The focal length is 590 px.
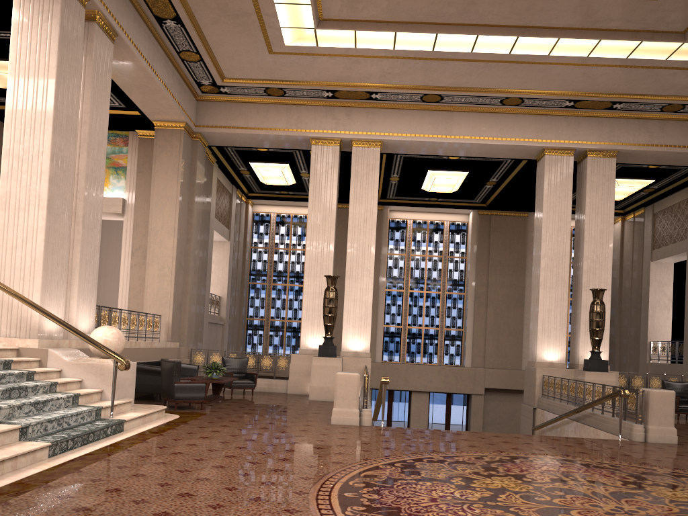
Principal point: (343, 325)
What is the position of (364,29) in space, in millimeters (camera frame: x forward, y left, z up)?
(11384, -394, 5693)

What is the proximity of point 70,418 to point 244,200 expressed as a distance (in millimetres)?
15554

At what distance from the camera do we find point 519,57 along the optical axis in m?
12.1

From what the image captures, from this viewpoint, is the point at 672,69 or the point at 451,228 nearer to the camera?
the point at 672,69

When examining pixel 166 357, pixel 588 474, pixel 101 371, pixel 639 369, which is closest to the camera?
pixel 588 474

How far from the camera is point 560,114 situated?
14440 mm

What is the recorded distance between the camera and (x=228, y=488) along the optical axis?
490 centimetres

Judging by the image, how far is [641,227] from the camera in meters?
19.8

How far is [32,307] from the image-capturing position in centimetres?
760

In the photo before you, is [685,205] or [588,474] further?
[685,205]

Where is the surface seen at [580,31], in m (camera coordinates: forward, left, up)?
(11.22, -4.48, 5.57)

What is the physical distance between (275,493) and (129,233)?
11.7 metres

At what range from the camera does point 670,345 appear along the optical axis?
19.0 meters

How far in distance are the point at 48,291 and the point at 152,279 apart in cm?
561

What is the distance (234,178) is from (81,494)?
15908mm

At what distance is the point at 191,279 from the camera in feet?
48.7

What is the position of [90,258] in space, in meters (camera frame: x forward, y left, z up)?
(9.71, 4.16, 1.11)

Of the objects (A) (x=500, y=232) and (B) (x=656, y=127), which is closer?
(B) (x=656, y=127)

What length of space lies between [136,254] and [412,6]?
861 cm

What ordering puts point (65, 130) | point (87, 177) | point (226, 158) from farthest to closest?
1. point (226, 158)
2. point (87, 177)
3. point (65, 130)

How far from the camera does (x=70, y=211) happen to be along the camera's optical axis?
8994mm

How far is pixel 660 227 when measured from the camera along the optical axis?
61.4ft

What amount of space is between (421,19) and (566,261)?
6.69 meters
